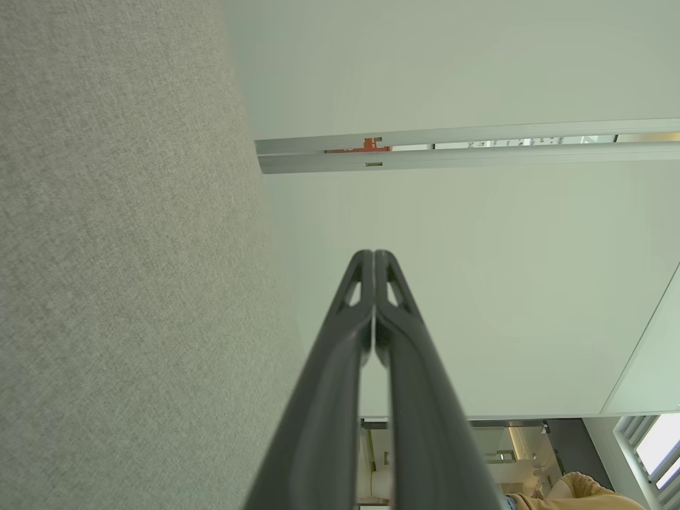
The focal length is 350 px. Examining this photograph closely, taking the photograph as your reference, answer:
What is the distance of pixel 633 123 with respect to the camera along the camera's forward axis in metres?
0.61

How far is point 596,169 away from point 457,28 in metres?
0.40

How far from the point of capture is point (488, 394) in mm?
1162

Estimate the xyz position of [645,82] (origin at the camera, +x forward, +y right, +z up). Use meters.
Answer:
(0.566, 0.550, 0.311)

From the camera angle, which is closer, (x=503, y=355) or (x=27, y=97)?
(x=27, y=97)

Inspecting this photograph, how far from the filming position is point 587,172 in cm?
68.0

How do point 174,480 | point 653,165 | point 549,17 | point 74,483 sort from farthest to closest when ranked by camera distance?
point 653,165
point 549,17
point 174,480
point 74,483

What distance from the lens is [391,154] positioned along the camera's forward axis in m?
0.72

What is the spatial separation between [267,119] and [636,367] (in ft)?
4.00

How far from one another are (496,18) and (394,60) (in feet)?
0.60

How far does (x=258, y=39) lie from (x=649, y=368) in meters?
1.33

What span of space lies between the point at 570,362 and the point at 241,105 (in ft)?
3.65

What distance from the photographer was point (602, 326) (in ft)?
2.96

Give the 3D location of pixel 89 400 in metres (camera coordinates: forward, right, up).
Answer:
(0.176, -0.121, -0.071)

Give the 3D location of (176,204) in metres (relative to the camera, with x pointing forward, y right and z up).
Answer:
(0.244, -0.111, 0.035)

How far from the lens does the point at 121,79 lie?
0.20m

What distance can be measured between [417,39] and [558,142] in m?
0.34

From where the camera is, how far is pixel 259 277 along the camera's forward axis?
0.39 m

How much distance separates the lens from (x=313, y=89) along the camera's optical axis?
66.0 cm

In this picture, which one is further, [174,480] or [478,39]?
[478,39]

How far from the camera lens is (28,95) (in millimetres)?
146

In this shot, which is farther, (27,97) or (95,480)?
(95,480)

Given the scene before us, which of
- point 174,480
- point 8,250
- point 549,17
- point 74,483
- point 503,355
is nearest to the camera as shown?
point 8,250
